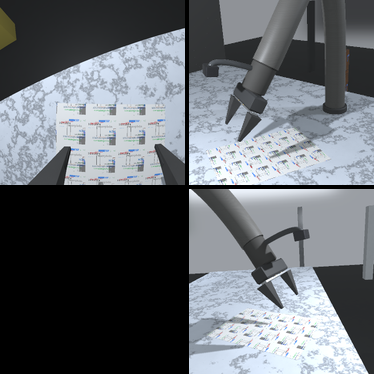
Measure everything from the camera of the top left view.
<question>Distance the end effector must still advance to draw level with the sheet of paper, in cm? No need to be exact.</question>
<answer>roughly 7 cm</answer>
